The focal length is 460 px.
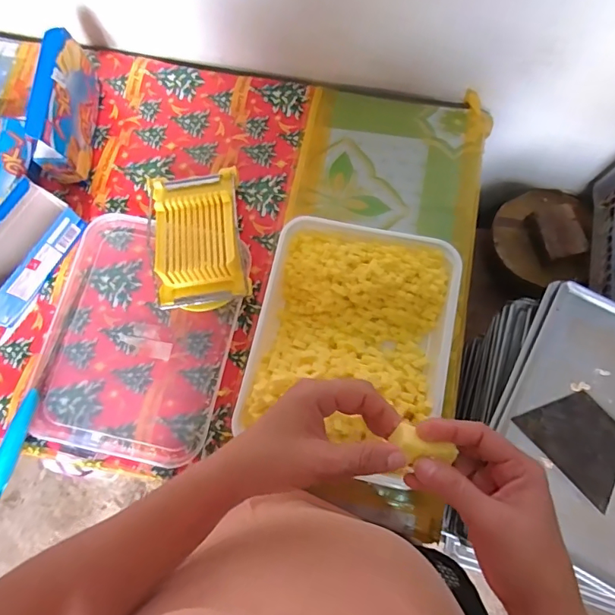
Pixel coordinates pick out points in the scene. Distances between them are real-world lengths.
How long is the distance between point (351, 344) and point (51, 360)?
38.8 cm

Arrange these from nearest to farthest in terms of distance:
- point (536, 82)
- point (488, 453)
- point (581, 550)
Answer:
point (488, 453) < point (581, 550) < point (536, 82)

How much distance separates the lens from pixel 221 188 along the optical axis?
624 millimetres

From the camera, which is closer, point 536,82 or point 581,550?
point 581,550

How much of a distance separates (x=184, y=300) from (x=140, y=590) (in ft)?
1.155

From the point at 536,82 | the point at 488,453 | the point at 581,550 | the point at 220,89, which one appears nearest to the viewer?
the point at 488,453

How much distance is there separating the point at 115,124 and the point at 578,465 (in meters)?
0.794

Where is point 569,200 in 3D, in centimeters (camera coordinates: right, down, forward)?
(48.2, -19.7, 84.0)

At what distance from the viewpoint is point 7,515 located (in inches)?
48.82

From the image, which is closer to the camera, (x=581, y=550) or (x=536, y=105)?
(x=581, y=550)

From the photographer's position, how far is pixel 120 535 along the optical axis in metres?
0.315

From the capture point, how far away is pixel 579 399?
0.578 metres

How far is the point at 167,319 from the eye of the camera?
0.613 metres

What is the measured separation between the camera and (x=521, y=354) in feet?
1.961

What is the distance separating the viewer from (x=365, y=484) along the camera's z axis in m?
0.549

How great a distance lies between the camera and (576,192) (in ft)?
2.719

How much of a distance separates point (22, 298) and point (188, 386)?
0.249m

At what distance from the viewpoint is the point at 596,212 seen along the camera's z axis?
2.543ft

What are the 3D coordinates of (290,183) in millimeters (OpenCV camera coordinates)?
(-25, -181, 664)

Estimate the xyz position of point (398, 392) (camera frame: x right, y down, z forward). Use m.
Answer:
(0.105, 0.098, 0.527)

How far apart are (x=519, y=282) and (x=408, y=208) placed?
356 millimetres

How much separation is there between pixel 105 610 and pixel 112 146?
60.9cm
